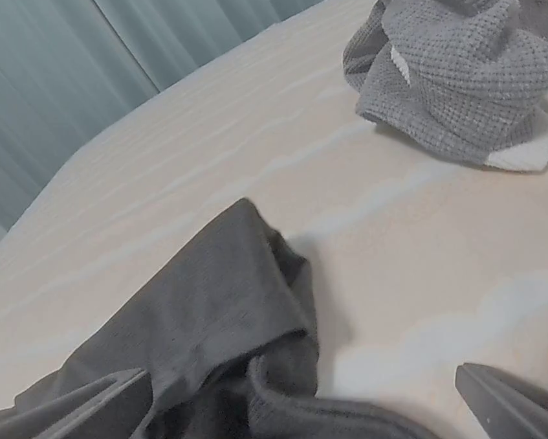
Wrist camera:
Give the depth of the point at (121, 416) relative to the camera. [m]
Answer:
0.077
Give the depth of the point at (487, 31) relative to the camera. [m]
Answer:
0.102
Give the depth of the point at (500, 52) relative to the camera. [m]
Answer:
0.104
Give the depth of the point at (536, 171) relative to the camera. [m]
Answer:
0.113
